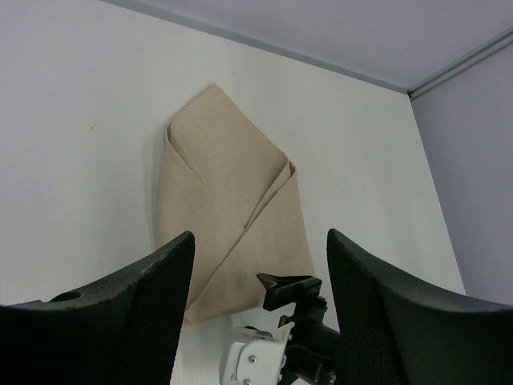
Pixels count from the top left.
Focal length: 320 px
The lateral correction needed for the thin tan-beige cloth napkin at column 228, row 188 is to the left.
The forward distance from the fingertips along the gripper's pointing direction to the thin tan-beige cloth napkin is 22.6 centimetres.
